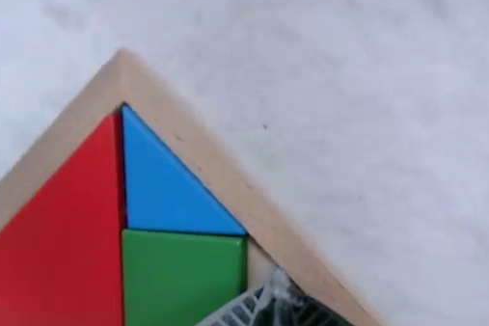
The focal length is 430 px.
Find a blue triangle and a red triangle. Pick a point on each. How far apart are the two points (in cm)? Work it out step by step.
Blue triangle: at (168, 194), depth ≈ 12.0 cm
Red triangle: at (61, 249), depth ≈ 12.7 cm
Offset in the image plane ≈ 3.6 cm
Depth offset = 12.7 - 12.0 = 0.7 cm
Distance = √(offset in the image plane² + depth offset²) = √(3.6² + 0.7²) = 3.7 cm
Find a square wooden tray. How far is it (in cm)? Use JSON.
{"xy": [187, 141], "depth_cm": 11.8}
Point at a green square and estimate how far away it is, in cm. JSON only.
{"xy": [181, 287], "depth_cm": 12.5}
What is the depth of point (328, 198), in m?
0.125
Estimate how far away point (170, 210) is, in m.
0.121
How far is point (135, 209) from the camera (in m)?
0.122
